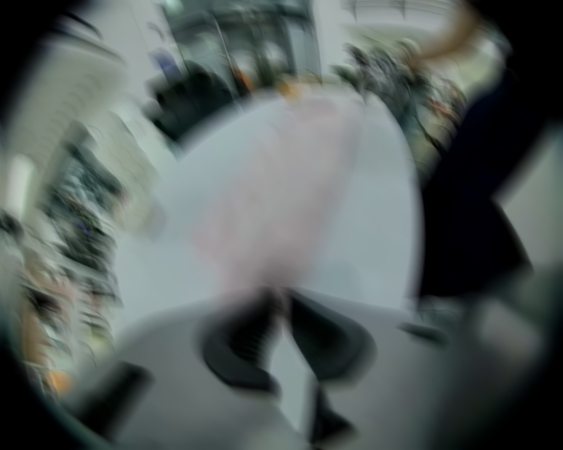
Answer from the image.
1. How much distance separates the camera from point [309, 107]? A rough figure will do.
33 cm
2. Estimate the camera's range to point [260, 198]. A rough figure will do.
18 cm
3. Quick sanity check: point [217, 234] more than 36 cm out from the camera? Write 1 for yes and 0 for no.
0
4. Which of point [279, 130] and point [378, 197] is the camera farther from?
Point [279, 130]
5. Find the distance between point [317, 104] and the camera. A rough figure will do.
33 cm
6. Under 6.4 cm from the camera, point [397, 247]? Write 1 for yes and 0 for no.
0
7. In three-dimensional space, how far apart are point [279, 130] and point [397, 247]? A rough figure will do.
32 cm
